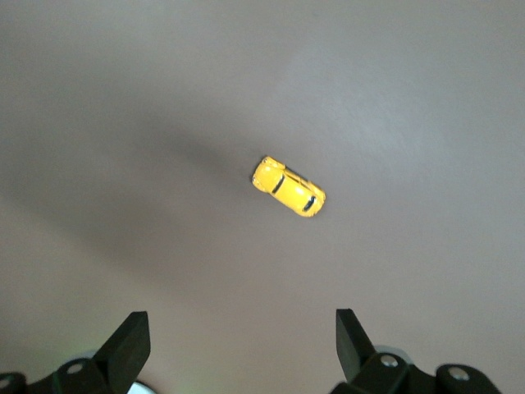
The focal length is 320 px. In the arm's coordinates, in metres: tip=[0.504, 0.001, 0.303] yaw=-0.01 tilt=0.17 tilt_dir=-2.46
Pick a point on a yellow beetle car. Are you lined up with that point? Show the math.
Yellow beetle car: pixel (272, 178)
Going straight down, the gripper lands at: (280, 197)
Error right in the image: about -0.010 m
Error up in the image: about 0.025 m
Image right, in the arm's axes = (cos(yaw), sin(yaw)) = (cos(-0.01), sin(-0.01)) = (1.000, -0.010)
Image up, in the arm's axes = (-sin(yaw), cos(yaw)) = (0.010, 1.000)
Move = error right * image right + error up * image up = -0.010 * (1.000, -0.010) + 0.025 * (0.010, 1.000) = (-0.010, 0.025) m
Target = tip + move = (0.504, 0.001) + (-0.010, 0.025) = (0.494, 0.026) m
Distance to move = sqrt((-0.010)^2 + 0.025^2) = 0.027 m
Lined up (within 0.02 m)? 0.027 >= 0.02, so no
